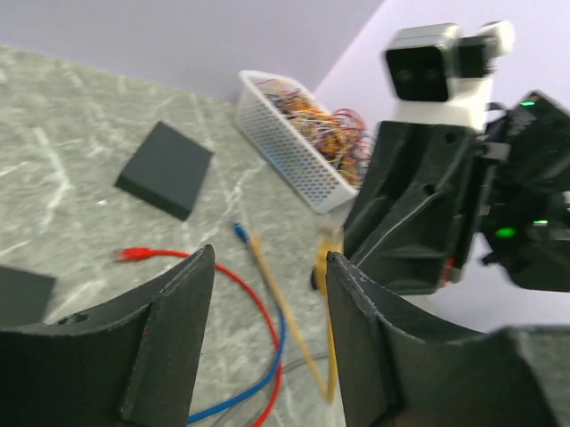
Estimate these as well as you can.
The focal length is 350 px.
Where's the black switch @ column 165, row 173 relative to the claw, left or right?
left
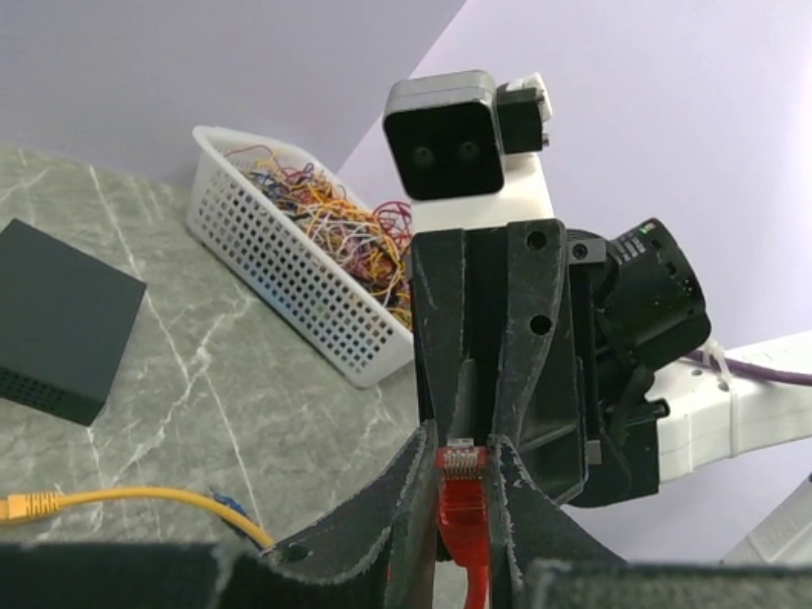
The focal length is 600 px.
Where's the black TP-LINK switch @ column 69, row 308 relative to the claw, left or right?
left
